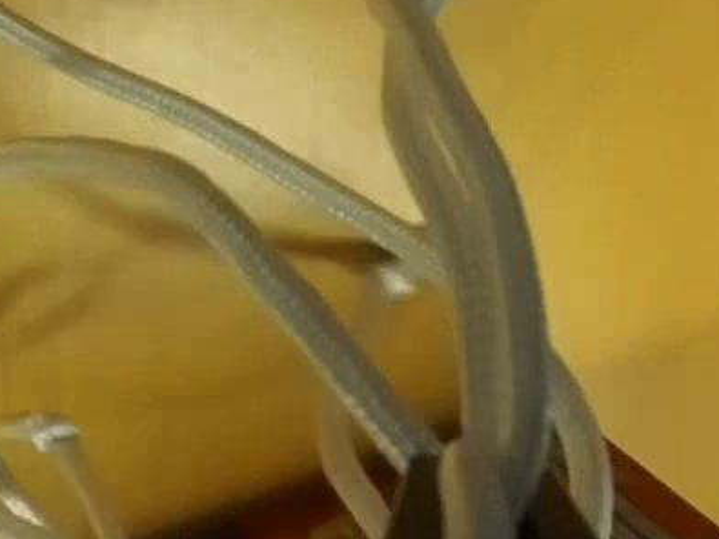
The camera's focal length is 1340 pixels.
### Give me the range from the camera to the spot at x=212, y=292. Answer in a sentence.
From the viewpoint of this photo, the spot at x=212, y=292 is 37.9 cm away.

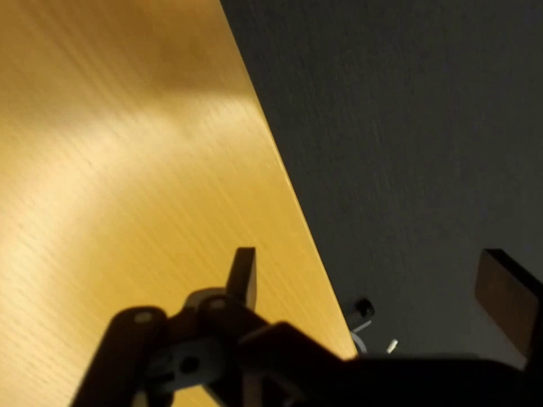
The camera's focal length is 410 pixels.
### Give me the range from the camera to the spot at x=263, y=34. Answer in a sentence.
From the viewpoint of this photo, the spot at x=263, y=34 is 109.7 cm away.

